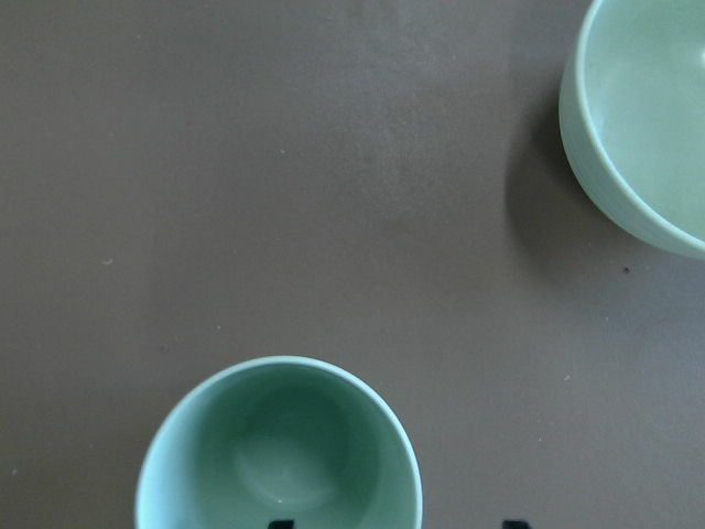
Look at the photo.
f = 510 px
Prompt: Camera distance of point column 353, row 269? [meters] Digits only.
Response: 0.229

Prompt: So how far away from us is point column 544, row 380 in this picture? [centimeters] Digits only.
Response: 22.7

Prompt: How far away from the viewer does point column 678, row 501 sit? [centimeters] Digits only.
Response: 22.3

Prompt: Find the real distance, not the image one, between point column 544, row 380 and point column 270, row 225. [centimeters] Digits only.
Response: 14.1

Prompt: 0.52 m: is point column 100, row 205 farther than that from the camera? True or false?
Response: false

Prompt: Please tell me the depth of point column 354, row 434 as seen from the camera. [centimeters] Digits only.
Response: 20.7

